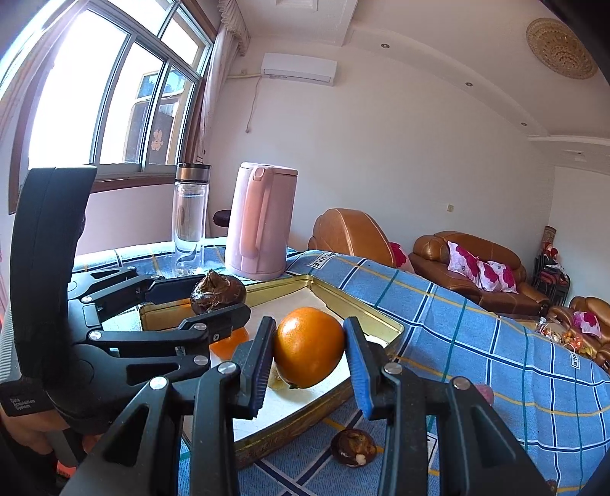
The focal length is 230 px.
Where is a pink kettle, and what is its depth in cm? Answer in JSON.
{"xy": [263, 198], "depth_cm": 38.2}
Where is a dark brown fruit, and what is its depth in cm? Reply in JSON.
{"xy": [217, 292], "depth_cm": 15.6}
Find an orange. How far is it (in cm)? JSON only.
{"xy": [310, 340], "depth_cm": 9.8}
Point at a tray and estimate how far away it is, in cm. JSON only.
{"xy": [274, 433], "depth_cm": 13.3}
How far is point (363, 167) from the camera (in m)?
2.328
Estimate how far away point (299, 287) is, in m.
0.400
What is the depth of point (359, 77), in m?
1.960
